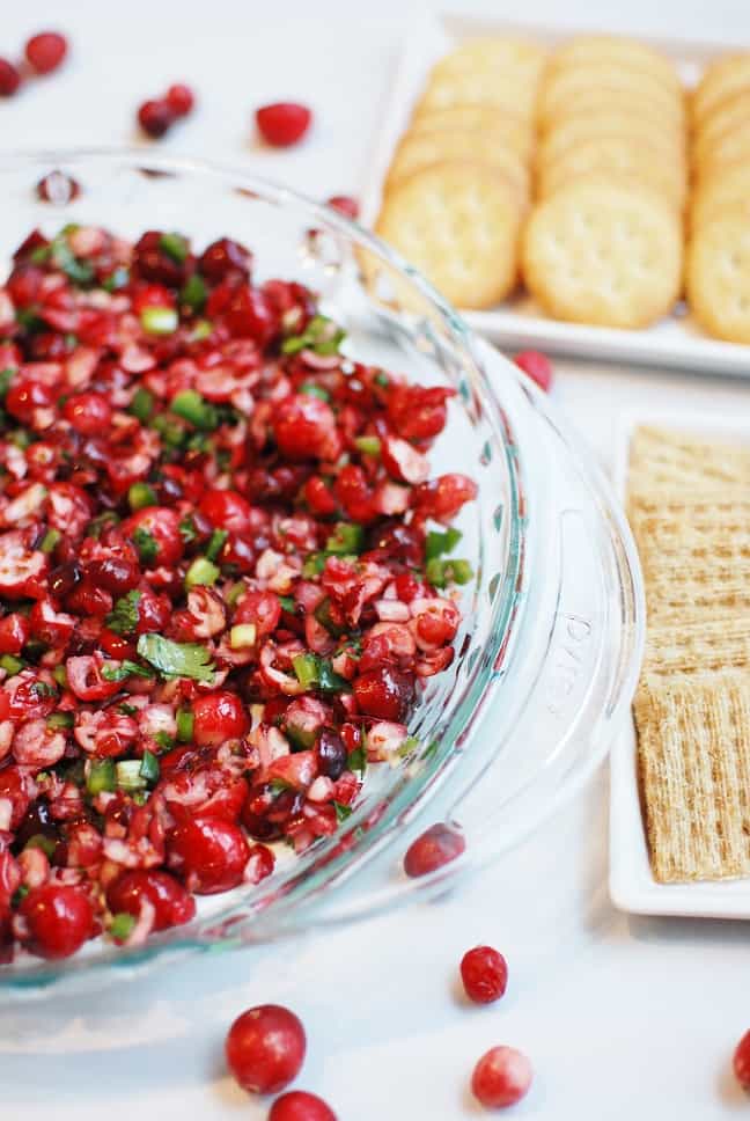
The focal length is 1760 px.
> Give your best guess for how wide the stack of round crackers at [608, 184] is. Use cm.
3.9 centimetres
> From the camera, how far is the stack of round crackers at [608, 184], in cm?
45.3 centimetres
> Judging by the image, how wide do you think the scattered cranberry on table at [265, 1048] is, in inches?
0.6 inches
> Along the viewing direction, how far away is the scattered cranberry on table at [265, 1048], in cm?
33.3 centimetres
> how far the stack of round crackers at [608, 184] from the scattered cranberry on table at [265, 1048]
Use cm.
23.8 centimetres
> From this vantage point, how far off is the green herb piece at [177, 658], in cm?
36.3 centimetres
